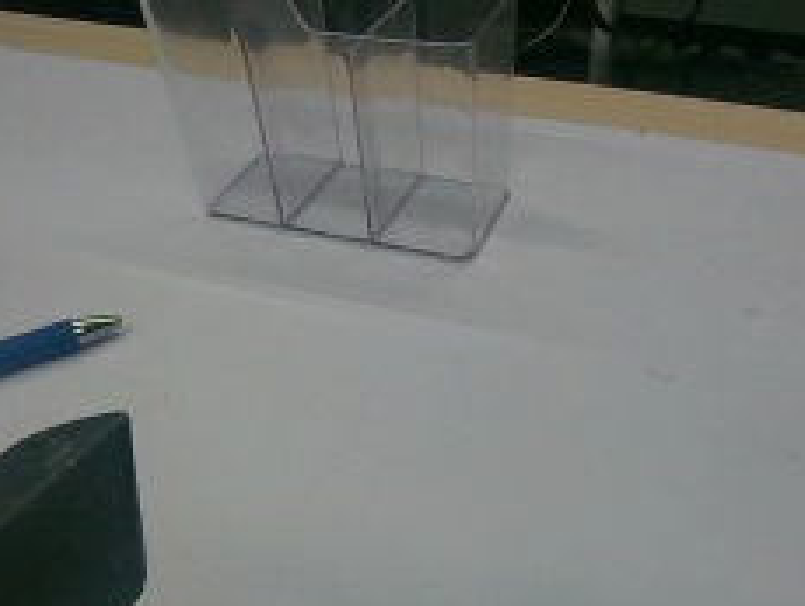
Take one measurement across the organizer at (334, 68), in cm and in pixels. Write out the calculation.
Real size ~ 13.0 cm
Opposite edges: (176, 113), (509, 113)
Apparent size = 509 - 176 = 333 px
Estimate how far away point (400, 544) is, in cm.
21.5
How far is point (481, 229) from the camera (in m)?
0.30
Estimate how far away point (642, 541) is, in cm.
21.3
